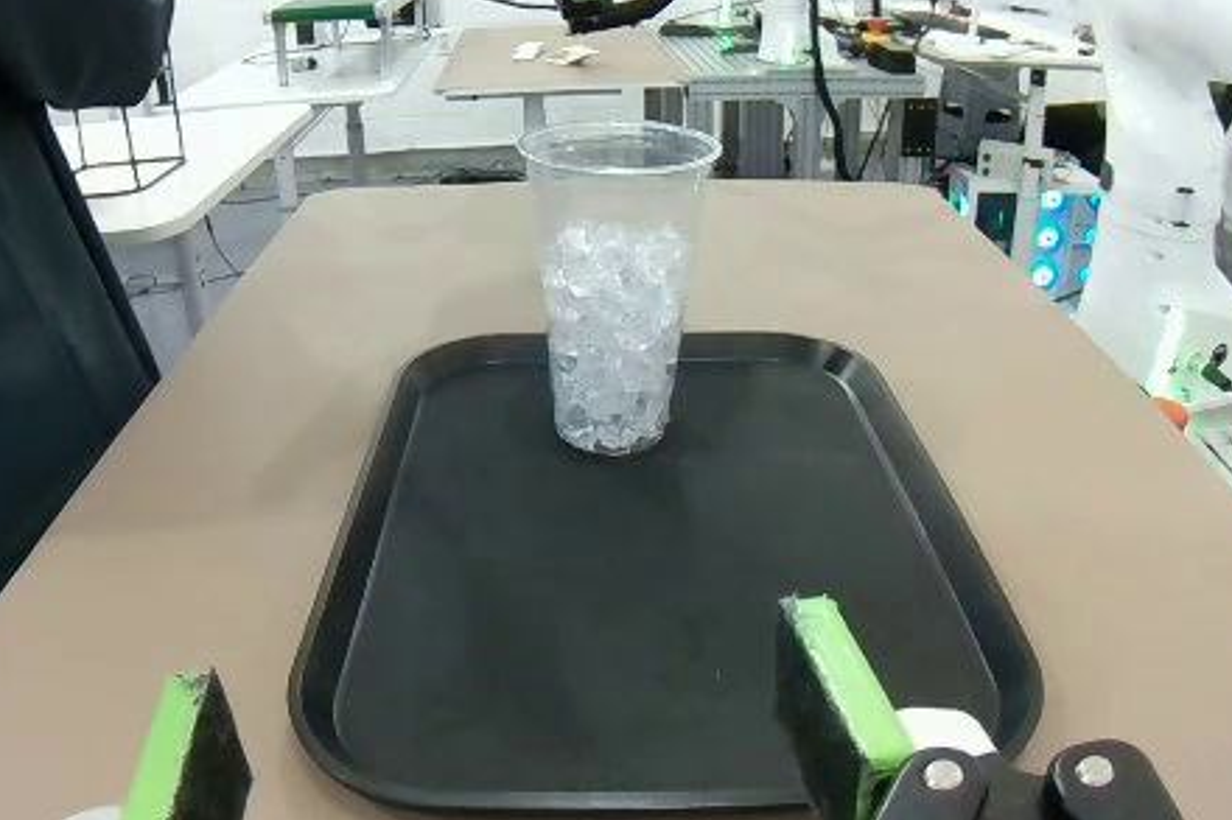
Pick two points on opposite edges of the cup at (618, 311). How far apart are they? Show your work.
True span ~ 16.0 cm
Edge pixels: (618, 124), (618, 454)
Apparent span = 454 - 124 = 330 px
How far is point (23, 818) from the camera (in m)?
0.297
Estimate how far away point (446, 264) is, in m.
0.741
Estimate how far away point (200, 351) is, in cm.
63.5
